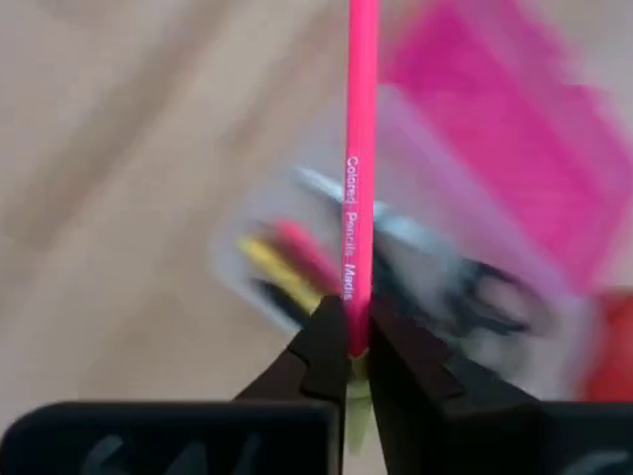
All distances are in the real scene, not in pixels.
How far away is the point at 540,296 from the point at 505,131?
0.11m

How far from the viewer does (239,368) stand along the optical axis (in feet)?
0.70

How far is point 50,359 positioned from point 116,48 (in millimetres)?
151

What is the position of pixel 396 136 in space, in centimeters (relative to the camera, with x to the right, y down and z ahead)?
(4.8, -6.1, 25.6)

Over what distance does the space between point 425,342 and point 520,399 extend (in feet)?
0.07

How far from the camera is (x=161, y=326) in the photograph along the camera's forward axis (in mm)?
204

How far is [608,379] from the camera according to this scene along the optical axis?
294 mm

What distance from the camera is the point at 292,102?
23.9cm

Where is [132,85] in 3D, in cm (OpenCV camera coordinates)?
(-9.1, -7.6, 21.0)

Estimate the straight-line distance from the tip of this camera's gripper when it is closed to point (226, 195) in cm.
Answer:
13.2

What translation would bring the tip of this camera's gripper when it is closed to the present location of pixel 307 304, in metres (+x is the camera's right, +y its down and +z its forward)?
(-0.014, 0.017, 0.122)

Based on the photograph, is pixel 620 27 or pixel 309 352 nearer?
pixel 309 352

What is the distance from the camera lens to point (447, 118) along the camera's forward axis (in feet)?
0.88

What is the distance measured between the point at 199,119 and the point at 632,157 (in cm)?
33.2

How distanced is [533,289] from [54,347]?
27.4 centimetres

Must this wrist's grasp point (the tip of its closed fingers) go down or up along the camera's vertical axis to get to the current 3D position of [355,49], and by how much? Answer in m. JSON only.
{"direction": "up", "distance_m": 0.058}

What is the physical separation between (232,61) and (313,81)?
0.152 ft

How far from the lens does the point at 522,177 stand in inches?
11.13

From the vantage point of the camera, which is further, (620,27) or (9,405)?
(620,27)

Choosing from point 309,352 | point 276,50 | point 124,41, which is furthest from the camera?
point 276,50

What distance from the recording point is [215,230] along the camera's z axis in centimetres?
21.7

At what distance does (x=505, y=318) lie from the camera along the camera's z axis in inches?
10.56

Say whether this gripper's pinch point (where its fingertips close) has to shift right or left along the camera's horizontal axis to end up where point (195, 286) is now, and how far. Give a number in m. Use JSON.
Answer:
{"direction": "left", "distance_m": 0.070}

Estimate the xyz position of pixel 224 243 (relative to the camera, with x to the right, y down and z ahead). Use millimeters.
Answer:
(-47, 3, 218)

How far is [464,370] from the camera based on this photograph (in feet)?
0.22

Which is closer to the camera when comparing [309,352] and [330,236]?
[309,352]

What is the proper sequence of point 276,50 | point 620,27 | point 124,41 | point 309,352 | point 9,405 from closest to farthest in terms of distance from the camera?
point 309,352, point 9,405, point 124,41, point 276,50, point 620,27
